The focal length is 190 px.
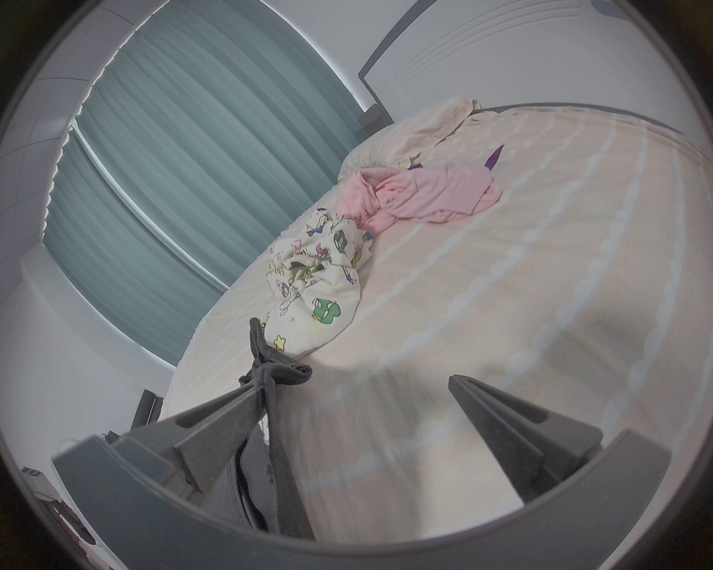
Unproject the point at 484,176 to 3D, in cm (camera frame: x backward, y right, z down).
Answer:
(-23.0, 19.1, -16.2)

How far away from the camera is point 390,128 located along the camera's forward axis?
81.3cm

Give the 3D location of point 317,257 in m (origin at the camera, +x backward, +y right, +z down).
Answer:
(-0.299, -0.061, -0.044)

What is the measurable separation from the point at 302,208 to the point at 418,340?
1464 millimetres

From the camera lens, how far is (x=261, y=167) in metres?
1.161

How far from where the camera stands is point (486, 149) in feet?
1.035

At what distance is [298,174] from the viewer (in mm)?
1266

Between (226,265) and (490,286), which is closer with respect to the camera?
(490,286)

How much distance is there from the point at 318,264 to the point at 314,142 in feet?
4.416

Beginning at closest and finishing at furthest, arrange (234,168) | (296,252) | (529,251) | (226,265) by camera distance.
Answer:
(529,251) < (296,252) < (234,168) < (226,265)

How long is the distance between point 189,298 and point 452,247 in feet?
6.930

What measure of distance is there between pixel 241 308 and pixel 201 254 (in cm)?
115.7

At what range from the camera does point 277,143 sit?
1109mm

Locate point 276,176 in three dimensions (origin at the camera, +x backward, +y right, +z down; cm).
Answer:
(-122.9, -57.9, -79.4)

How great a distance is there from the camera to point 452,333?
0.162 m

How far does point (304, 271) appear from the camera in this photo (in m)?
0.334

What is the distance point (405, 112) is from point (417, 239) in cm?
95.9

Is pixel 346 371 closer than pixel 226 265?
Yes

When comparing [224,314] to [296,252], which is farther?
[224,314]

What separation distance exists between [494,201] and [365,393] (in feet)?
0.962

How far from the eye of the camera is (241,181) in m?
1.169

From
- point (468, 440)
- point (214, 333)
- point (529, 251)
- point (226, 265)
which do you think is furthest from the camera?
point (226, 265)

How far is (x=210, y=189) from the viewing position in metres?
1.121
